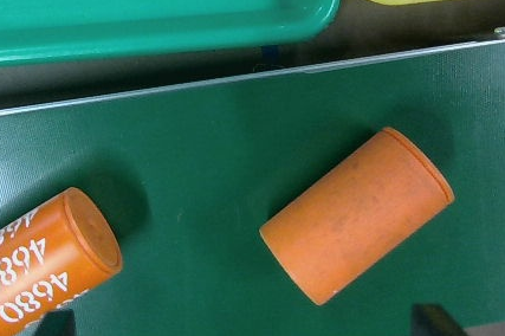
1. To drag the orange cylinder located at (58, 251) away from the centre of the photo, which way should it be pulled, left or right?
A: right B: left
B
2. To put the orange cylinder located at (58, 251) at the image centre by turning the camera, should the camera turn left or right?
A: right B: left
B
